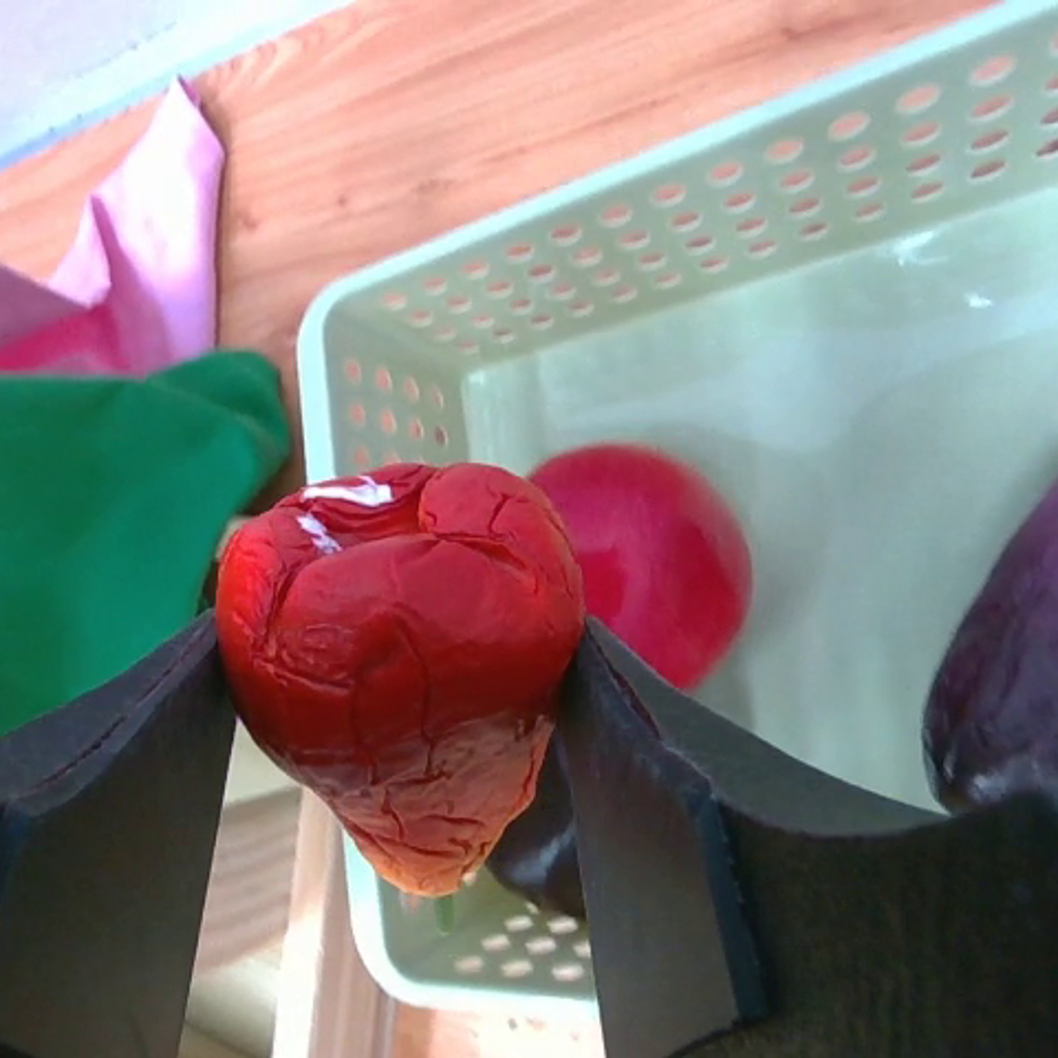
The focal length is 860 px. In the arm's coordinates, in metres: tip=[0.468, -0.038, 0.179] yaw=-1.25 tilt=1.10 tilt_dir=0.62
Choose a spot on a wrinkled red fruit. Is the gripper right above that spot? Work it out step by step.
Wrinkled red fruit: pixel (397, 607)
Going straight down, the gripper lands at: (401, 635)
Error right in the image ~ 0.021 m
Error up in the image ~ 0.003 m
Image right, in the arm's axes = (cos(yaw), sin(yaw)) = (cos(-1.25), sin(-1.25)) = (0.315, -0.949)
Image up, in the arm's axes = (-sin(yaw), cos(yaw)) = (0.949, 0.315)
Move = error right * image right + error up * image up = 0.021 * (0.315, -0.949) + 0.003 * (0.949, 0.315) = (0.009, -0.019) m
Target = tip + move = (0.468, -0.038) + (0.009, -0.019) = (0.477, -0.057) m
Distance to move = sqrt(0.009**2 + (-0.019)**2) = 0.021 m
Lined up (within 0.02 m)? 0.021 >= 0.02, so no
